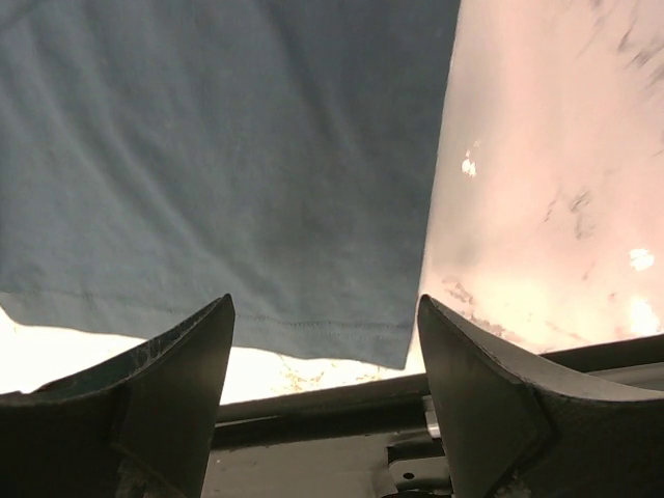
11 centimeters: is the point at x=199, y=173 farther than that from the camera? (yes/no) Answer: yes
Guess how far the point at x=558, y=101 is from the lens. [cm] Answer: Roughly 12.8 centimeters from the viewpoint.
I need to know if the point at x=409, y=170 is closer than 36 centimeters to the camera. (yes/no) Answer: yes
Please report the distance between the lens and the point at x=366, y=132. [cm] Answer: It's about 13.9 centimeters away.
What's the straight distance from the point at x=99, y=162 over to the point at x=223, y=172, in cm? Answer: Roughly 5.0 centimeters.
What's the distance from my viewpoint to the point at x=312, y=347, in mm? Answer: 194 millimeters.
